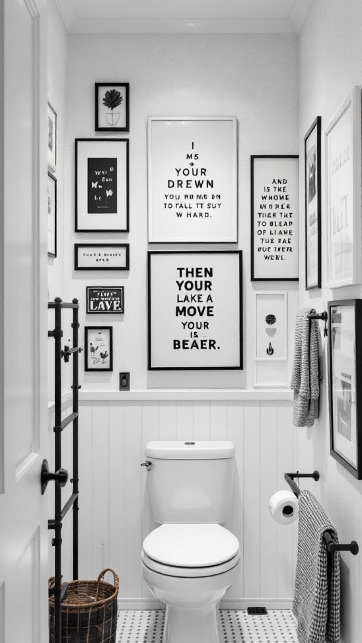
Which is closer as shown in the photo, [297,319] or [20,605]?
[20,605]

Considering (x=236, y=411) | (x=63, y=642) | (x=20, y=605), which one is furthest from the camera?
(x=236, y=411)

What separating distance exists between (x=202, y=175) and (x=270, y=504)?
1.45 meters

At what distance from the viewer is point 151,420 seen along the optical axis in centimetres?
261

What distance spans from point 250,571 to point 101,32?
2.53 metres

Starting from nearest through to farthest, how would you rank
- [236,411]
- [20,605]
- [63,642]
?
[20,605]
[63,642]
[236,411]

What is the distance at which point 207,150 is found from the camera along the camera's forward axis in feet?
8.58

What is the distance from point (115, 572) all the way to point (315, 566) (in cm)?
84

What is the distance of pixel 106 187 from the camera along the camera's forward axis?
2.62 m

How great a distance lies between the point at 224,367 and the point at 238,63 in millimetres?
1377

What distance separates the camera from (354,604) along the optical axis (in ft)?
5.38

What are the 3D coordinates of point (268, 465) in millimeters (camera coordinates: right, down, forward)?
(398, 654, 2612)

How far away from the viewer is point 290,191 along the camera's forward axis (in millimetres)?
2613

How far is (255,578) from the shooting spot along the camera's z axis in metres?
2.61

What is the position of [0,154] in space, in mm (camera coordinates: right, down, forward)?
(-318, -294, 1017)

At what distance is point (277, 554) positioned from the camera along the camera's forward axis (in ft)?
8.59

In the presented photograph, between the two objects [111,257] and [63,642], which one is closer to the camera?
[63,642]

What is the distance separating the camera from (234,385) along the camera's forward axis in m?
2.63

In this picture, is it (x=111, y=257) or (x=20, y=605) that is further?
(x=111, y=257)

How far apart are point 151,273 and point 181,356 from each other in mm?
401

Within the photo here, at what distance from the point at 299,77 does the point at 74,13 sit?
101cm

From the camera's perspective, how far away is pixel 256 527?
8.57 ft

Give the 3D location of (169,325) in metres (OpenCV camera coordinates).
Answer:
(-0.05, 0.02, 2.62)
